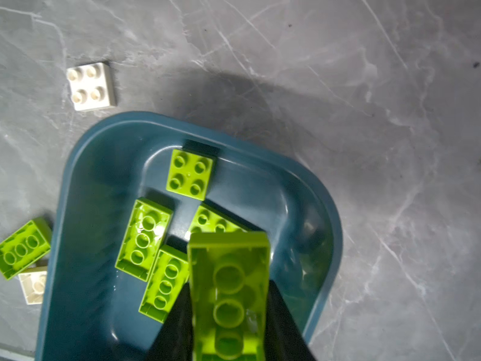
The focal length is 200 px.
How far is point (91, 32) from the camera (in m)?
0.17
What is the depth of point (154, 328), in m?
0.20
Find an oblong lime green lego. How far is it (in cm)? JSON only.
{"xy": [229, 265], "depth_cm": 7.4}
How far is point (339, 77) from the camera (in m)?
0.16
